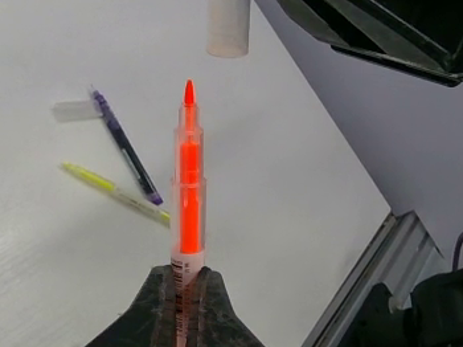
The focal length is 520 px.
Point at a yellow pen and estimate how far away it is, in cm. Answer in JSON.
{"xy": [99, 182], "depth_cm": 42.3}
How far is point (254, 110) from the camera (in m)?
0.623
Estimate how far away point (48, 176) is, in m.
0.396
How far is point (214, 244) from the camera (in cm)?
48.7
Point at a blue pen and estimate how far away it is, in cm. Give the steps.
Pixel: (107, 115)
Edge pixels: (92, 89), (157, 204)
Apparent size = √((157 − 92)² + (204 − 89)²) = 132 px
Physical size ≈ 11.9 cm
Depth = focal length × physical size / apparent size = 520 × 11.9 / 132 = 46.9 cm
